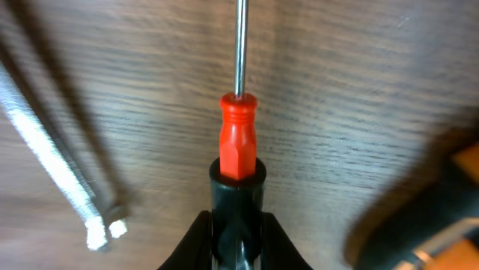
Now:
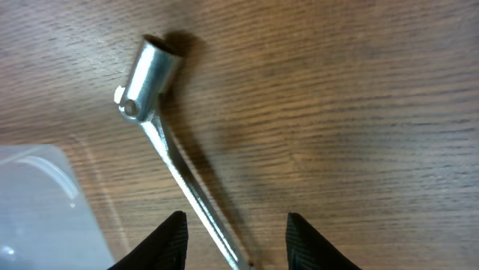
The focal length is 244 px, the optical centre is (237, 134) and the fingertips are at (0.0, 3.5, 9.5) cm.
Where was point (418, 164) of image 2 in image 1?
[317, 130]
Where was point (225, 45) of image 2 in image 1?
out of view
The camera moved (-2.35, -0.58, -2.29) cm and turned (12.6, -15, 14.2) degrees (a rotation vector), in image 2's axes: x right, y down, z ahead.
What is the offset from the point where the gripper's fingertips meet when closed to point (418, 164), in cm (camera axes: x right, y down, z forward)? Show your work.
In image 1: (317, 130)
Lens distortion: small, but there's too little parallax to triangulate reliably
Depth ~ 10.2 cm
Right of the camera = (x - centre x) * depth / focal length = (418 - 237) * 10.2 / 244 = 7.6 cm
Down from the camera = (y - centre y) * depth / focal length = (164 - 134) * 10.2 / 244 = 1.3 cm
From the fingertips = (right, down, depth) - fingertips = (7.6, 1.3, 10.2) - (0.0, 3.5, 9.5) = (7.6, -2.2, 0.7) cm
Between the fingers? no
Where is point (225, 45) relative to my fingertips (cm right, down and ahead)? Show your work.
In image 1: out of view, so can't triangulate
Depth ~ 9.6 cm
Right of the camera = (x - centre x) * depth / focal length = (225 - 237) * 9.6 / 244 = -0.5 cm
Down from the camera = (y - centre y) * depth / focal length = (45 - 134) * 9.6 / 244 = -3.5 cm
From the fingertips = (right, down, depth) - fingertips = (-0.5, -3.5, 9.6) - (0.0, 3.5, 9.5) = (-0.5, -7.0, 0.1) cm
Between the fingers? no
